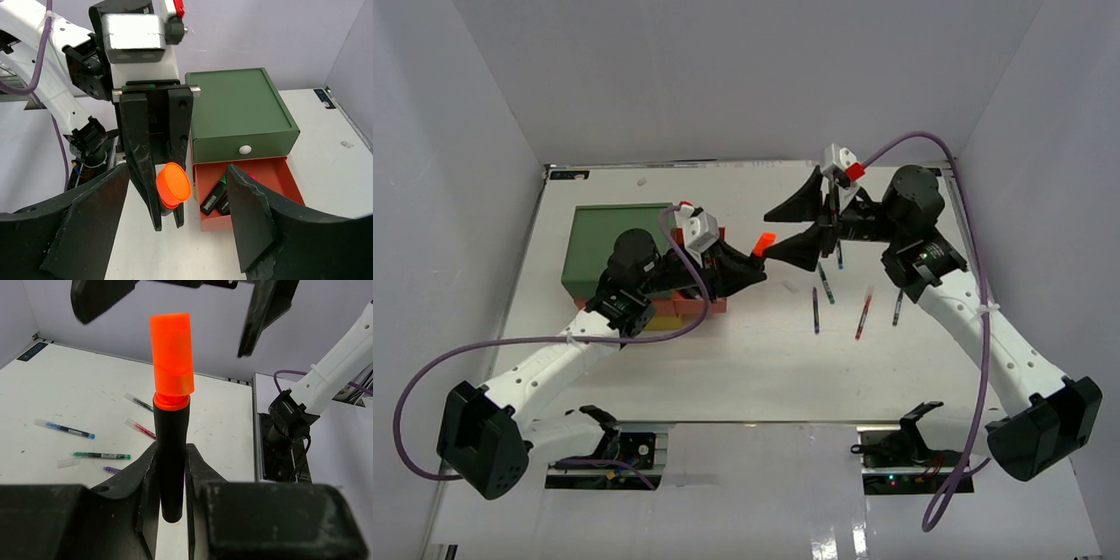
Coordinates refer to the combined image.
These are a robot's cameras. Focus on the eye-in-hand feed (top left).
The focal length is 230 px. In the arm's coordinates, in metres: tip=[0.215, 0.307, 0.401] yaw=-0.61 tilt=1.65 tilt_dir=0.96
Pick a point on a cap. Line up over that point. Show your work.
Cap: pixel (173, 185)
Spot straight below the gripper: (176, 168)
Gap right in the image ≈ -0.001 m
Gap up in the image ≈ -0.012 m
Image right, in the arm's axes = (cos(yaw), sin(yaw)) = (cos(-0.61), sin(-0.61)) = (0.820, -0.573)
Image up, in the arm's axes = (-sin(yaw), cos(yaw)) = (0.573, 0.820)
Move = gap right × image right + gap up × image up = -0.001 × (0.820, -0.573) + (-0.012) × (0.573, 0.820) = (-0.008, -0.009) m
Goal = tip + move = (0.215, 0.307) + (-0.008, -0.009) = (0.207, 0.298) m
Length of the move = √((-0.008)² + (-0.009)²) = 0.012 m
Lined up already (within 0.02 m)? 0.012 < 0.02, so yes
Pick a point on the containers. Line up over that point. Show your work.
Containers: pixel (239, 110)
Spot straight below the gripper: (176, 168)
Gap right in the image ≈ 0.102 m
Gap up in the image ≈ 0.249 m
Image right, in the arm's axes = (cos(yaw), sin(yaw)) = (cos(-0.61), sin(-0.61)) = (0.820, -0.573)
Image up, in the arm's axes = (-sin(yaw), cos(yaw)) = (0.573, 0.820)
Move = gap right × image right + gap up × image up = 0.102 × (0.820, -0.573) + 0.249 × (0.573, 0.820) = (0.226, 0.146) m
Goal = tip + move = (0.215, 0.307) + (0.226, 0.146) = (0.441, 0.453) m
Length of the move = √(0.226² + 0.146²) = 0.269 m
Lined up already (within 0.02 m)? 0.269 ≥ 0.02, so no
